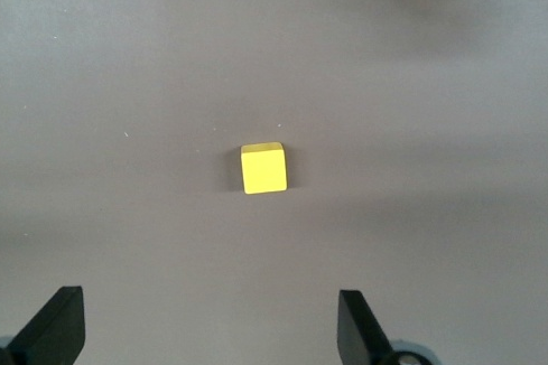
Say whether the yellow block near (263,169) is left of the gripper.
no
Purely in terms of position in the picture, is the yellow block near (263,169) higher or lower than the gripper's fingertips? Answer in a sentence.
In the picture, the yellow block near (263,169) appears higher than the gripper's fingertips.
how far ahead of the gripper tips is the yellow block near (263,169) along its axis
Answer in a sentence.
The remaining forward travel before the fingers are even with the yellow block near (263,169) is 34.0 centimetres.
